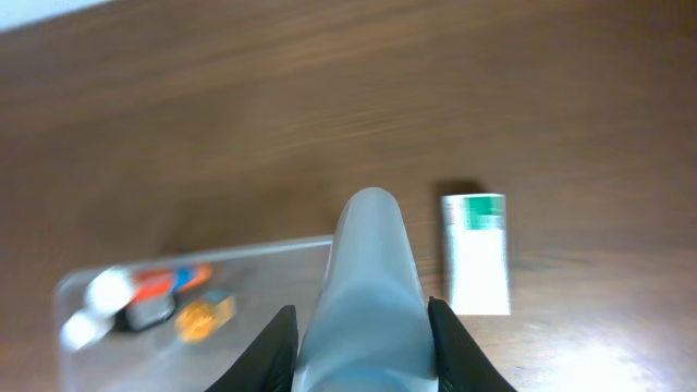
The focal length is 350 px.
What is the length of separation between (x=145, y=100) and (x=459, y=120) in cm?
39.1

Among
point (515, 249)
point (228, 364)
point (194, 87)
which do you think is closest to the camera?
point (515, 249)

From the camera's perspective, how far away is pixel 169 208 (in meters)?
0.44

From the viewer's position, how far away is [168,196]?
44.0 cm

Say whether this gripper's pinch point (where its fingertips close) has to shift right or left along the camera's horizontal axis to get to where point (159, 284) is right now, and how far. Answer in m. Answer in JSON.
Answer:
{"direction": "left", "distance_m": 0.179}

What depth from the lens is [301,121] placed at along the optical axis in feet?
1.38

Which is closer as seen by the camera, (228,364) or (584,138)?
(584,138)

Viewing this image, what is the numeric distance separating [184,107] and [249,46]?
0.11 m

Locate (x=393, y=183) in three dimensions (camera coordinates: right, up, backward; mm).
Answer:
(54, 13, -400)

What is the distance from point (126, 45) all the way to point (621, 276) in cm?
64.5

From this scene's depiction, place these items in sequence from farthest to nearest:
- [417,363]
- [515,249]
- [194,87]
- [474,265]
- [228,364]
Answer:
[194,87], [228,364], [515,249], [474,265], [417,363]

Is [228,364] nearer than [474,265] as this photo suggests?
No

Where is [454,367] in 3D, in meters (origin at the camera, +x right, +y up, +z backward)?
(0.020, -0.031, -0.064)

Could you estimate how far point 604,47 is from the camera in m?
0.37

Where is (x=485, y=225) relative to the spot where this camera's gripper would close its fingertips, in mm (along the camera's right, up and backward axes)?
(140, 4, -259)

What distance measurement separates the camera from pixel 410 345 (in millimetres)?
77

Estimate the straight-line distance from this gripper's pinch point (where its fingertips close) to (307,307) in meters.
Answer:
0.33

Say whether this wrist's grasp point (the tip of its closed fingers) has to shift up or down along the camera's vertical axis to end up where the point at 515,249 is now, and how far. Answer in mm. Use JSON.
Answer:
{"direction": "down", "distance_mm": 24}

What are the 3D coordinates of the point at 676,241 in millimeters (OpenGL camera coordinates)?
(335, -47, -354)

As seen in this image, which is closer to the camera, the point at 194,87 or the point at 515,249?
the point at 515,249

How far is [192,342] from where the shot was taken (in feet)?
1.39

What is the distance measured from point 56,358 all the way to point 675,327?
71.5 cm

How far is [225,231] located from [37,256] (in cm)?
26.9

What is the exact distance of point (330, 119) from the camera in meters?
0.41

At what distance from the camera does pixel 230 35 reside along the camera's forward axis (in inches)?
17.33

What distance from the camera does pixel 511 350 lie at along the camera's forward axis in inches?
14.62

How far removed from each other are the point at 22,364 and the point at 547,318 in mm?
646
